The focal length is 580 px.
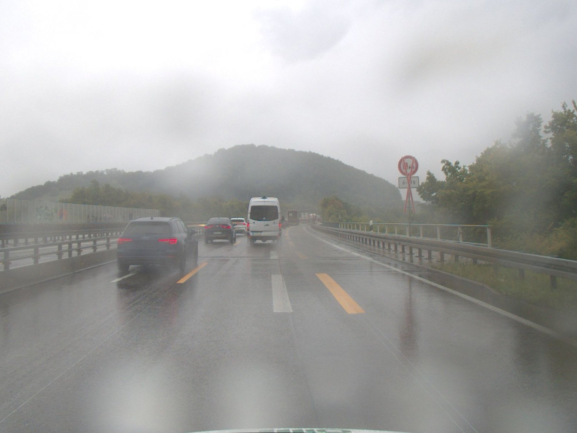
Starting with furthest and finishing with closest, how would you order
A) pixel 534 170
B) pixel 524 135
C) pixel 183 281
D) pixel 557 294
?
pixel 524 135 > pixel 534 170 > pixel 183 281 > pixel 557 294

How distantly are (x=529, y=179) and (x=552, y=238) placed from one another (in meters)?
11.8

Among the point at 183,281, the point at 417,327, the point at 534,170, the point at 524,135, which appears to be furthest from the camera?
the point at 524,135

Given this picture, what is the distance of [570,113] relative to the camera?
96.7 feet

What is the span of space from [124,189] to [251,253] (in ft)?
58.1

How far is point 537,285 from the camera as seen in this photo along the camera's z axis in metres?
11.1

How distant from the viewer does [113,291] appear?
14301 mm

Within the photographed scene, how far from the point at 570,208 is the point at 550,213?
5.29 feet

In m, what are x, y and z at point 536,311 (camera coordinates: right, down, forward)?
(4.44, 1.63, 10.54)

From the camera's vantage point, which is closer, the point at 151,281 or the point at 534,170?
the point at 151,281

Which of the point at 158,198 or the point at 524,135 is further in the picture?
the point at 524,135

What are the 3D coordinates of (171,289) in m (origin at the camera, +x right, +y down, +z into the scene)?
(-2.92, 1.73, 14.52)

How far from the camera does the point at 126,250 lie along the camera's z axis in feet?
47.3

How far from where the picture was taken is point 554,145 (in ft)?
105

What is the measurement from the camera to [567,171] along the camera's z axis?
2815 cm

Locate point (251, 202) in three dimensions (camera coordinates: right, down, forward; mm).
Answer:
(-2037, -735, 32062)

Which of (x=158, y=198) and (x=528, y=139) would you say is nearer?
(x=158, y=198)

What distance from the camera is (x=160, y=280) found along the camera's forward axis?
1337cm

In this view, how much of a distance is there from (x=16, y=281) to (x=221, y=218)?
2025 centimetres

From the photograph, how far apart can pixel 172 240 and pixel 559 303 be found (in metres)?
8.95

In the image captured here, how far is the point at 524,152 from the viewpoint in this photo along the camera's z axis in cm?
3204

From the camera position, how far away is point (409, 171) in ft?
70.9

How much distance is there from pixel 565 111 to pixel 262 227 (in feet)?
54.1
